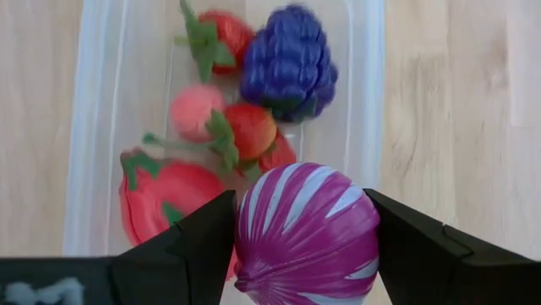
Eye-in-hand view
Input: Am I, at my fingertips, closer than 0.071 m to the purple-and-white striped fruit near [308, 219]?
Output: Yes
